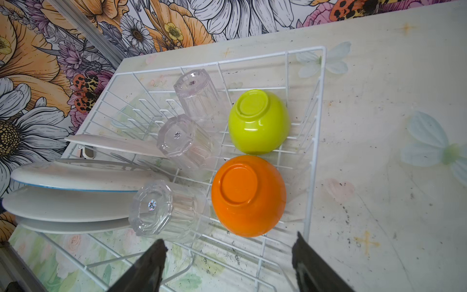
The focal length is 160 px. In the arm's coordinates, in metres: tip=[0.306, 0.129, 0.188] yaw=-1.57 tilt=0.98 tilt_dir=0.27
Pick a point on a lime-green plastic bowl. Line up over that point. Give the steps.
Lime-green plastic bowl: at (257, 121)
Where the gripper would land: (270, 243)
Offset right in the picture ~ 0.009 m (measured parallel to the ground, though from here the point appears left of the landing spot)
Offset up in the picture ~ 0.154 m
Picture right, in the arm's axes = (cos(yaw), sin(yaw)) = (cos(-1.57), sin(-1.57)) = (0.001, -1.000)
Picture up, in the arm's axes = (-sin(yaw), cos(yaw)) = (1.000, 0.001)
Move = offset right * picture right + offset up * picture up = 0.009 * (0.001, -1.000) + 0.154 * (1.000, 0.001) = (0.154, -0.009) m
Goal = tip + move = (0.306, 0.129) + (0.154, -0.009) = (0.460, 0.120) m
Distance to move = sqrt(0.154**2 + (-0.009)**2) = 0.154 m
Lined up before moving (within 0.02 m)? 0.154 >= 0.02, so no
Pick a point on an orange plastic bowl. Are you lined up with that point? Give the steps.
Orange plastic bowl: at (249, 196)
Where the gripper would land: (270, 243)
Offset right in the picture ~ -0.010 m
Offset up in the picture ~ 0.051 m
Picture right, in the arm's axes = (cos(yaw), sin(yaw)) = (cos(-1.57), sin(-1.57)) = (0.001, -1.000)
Picture up, in the arm's axes = (-sin(yaw), cos(yaw)) = (1.000, 0.001)
Move = offset right * picture right + offset up * picture up = -0.010 * (0.001, -1.000) + 0.051 * (1.000, 0.001) = (0.051, 0.010) m
Goal = tip + move = (0.306, 0.129) + (0.051, 0.010) = (0.357, 0.139) m
Distance to move = sqrt(0.051**2 + 0.010**2) = 0.052 m
Lined up (within 0.02 m)? 0.052 >= 0.02, so no
